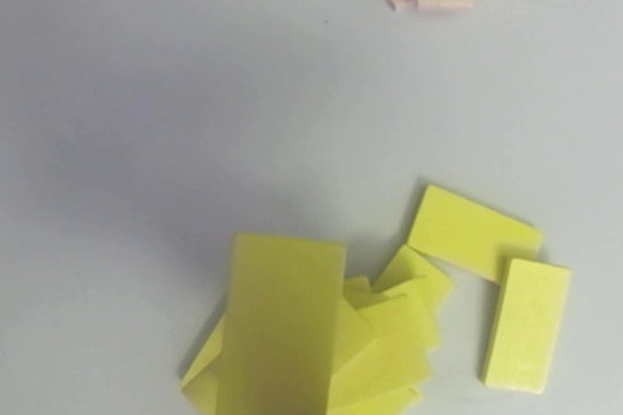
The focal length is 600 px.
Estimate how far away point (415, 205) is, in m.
0.188
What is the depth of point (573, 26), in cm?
18.4
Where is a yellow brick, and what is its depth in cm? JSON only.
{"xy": [279, 341], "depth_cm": 12.8}
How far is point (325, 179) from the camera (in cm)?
19.1
